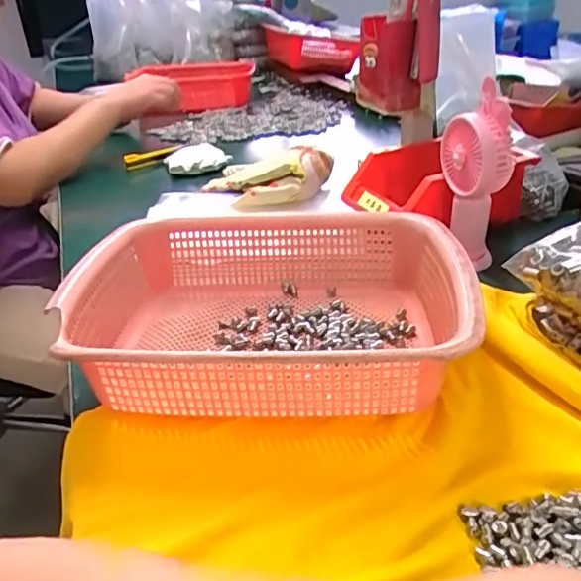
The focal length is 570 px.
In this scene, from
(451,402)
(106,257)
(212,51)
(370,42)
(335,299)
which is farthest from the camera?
(212,51)

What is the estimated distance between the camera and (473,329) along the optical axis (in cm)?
34.7

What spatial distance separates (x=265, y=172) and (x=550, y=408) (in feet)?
1.47

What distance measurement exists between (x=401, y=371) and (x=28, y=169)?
2.407 ft

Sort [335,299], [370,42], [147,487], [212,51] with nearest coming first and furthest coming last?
[147,487] < [335,299] < [370,42] < [212,51]

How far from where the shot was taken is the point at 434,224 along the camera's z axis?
1.539 ft

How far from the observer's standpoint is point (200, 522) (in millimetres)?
324

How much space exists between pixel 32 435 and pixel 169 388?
1.17 m

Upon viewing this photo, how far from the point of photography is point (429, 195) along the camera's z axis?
57.8 centimetres

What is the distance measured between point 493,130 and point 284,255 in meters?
0.21

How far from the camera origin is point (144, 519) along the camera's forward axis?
33.1 cm

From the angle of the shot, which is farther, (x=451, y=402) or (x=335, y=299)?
(x=335, y=299)

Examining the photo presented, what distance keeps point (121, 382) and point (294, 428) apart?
121 mm

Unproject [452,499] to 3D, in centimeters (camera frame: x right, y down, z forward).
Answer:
(9.5, 12.3, 33.5)

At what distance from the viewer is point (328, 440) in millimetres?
379

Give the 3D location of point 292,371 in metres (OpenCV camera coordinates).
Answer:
(0.002, 0.050, 0.354)

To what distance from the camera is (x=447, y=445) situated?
367mm

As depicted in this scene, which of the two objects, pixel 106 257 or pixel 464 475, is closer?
pixel 464 475

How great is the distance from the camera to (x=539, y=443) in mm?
364

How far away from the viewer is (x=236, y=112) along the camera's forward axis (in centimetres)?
121.1

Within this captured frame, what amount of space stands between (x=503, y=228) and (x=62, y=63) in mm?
1920

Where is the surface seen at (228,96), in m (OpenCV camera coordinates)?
(-0.155, -0.484, 1.421)

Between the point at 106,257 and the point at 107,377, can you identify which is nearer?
the point at 107,377
